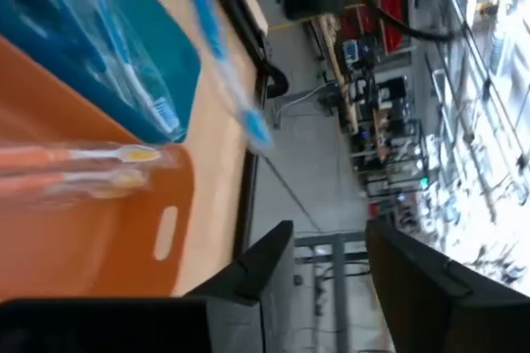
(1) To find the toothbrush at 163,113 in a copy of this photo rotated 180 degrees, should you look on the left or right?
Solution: Right
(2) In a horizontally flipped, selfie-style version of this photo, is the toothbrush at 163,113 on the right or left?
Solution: Right
